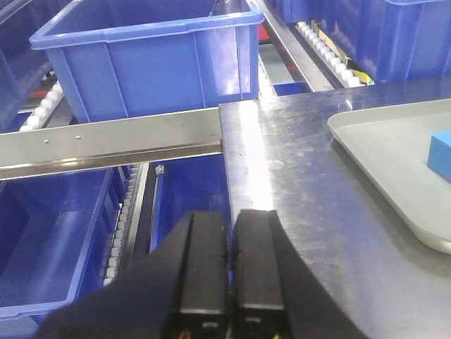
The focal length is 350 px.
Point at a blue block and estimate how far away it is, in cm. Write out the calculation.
Position in the image: (439, 162)
Edges: (439, 132), (439, 174)
Apparent size = 174 - 132 = 42 px
Actual size ~ 3.9 cm
Distance from the camera = focal length * actual size / apparent size = 350 * 3.9 / 42 = 32.5 cm
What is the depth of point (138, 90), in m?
0.556
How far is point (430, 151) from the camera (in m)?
0.340
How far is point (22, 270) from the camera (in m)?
1.183
